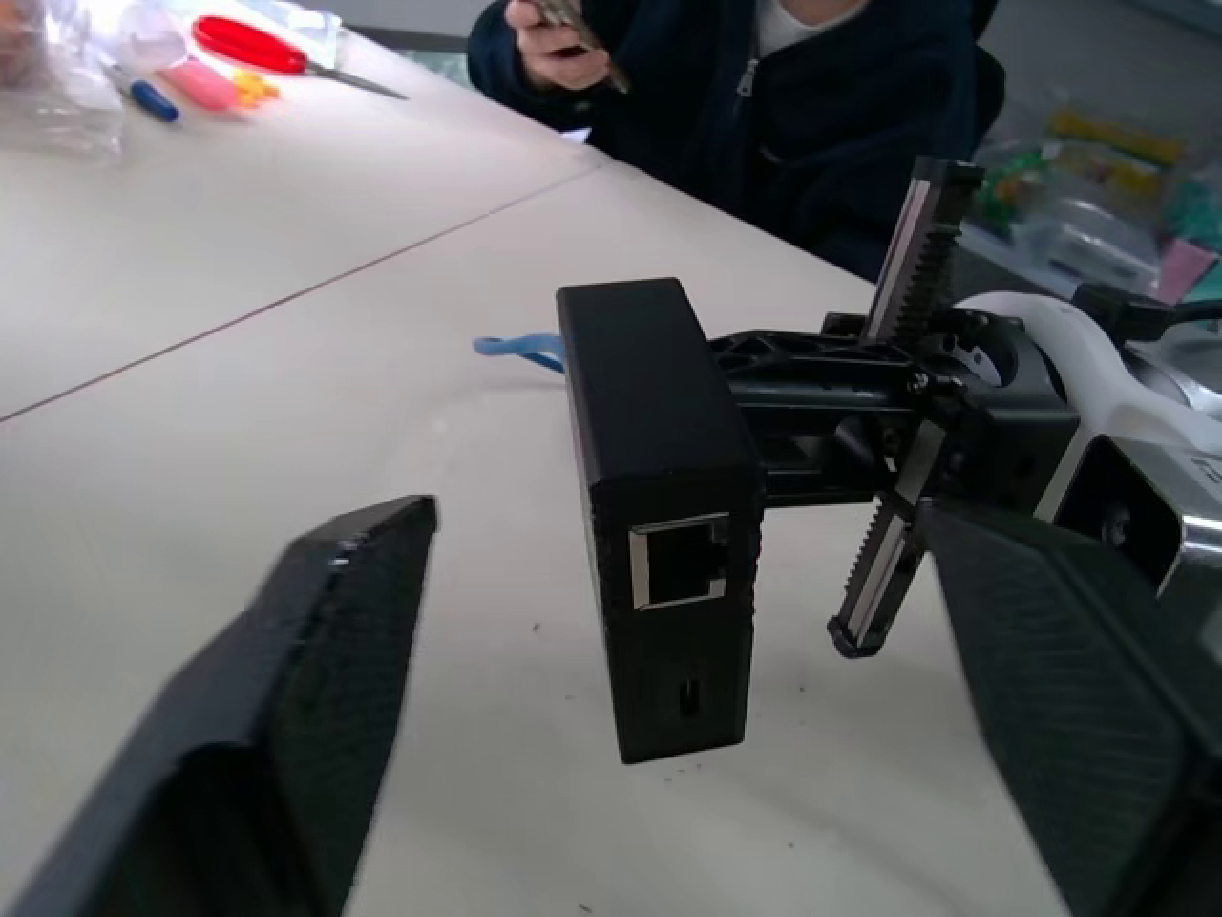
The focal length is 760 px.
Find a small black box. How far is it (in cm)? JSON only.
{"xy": [659, 440], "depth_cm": 10.3}
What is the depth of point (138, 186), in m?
0.383
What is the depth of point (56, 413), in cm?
25.0
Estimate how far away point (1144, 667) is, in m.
0.062
